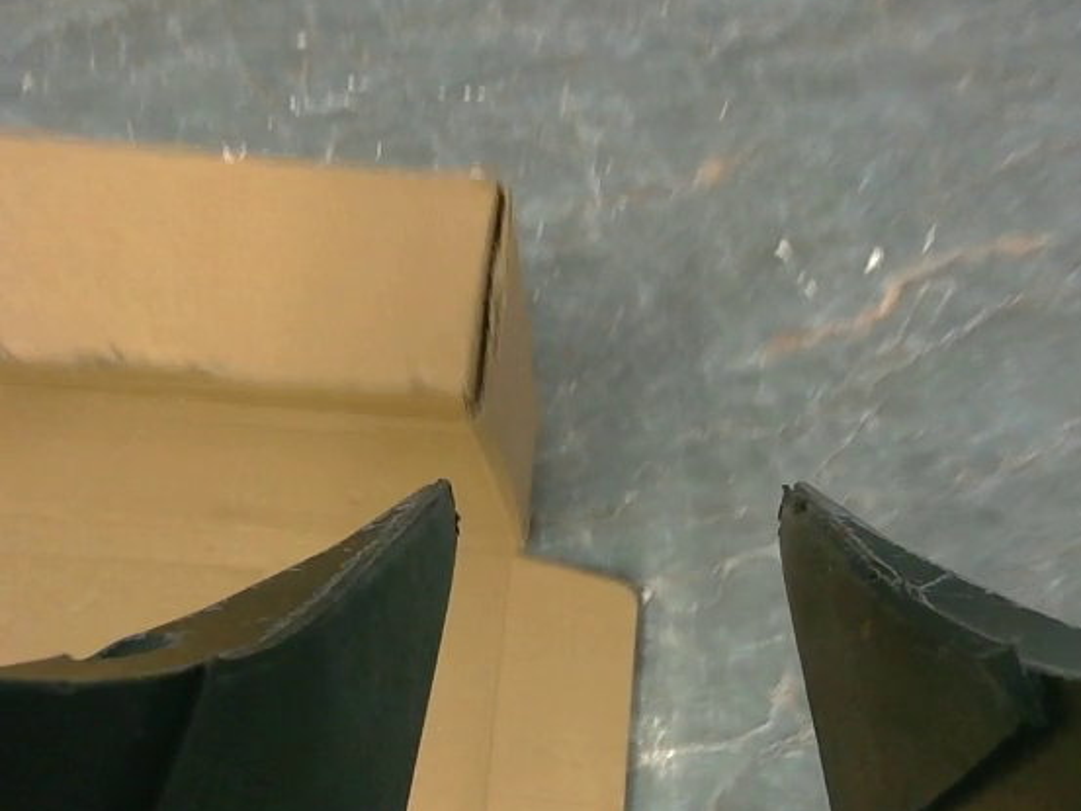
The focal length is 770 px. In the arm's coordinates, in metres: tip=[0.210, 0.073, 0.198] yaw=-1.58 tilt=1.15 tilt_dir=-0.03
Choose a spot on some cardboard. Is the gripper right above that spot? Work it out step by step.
Cardboard: pixel (255, 346)
Going straight down, the gripper lands at: (604, 570)
Gap right in the picture: about -0.080 m
Gap up in the picture: about 0.037 m
Picture right, in the arm's axes = (cos(yaw), sin(yaw)) = (cos(-1.58), sin(-1.58)) = (-0.009, -1.000)
Picture up, in the arm's axes = (-sin(yaw), cos(yaw)) = (1.000, -0.009)
Move = gap right * picture right + gap up * picture up = -0.080 * (-0.009, -1.000) + 0.037 * (1.000, -0.009) = (0.038, 0.080) m
New position = tip + move = (0.210, 0.073) + (0.038, 0.080) = (0.248, 0.153) m
Length of the move = sqrt(0.038^2 + 0.080^2) = 0.089 m
Lined up (within 0.02 m)? 0.089 >= 0.02, so no
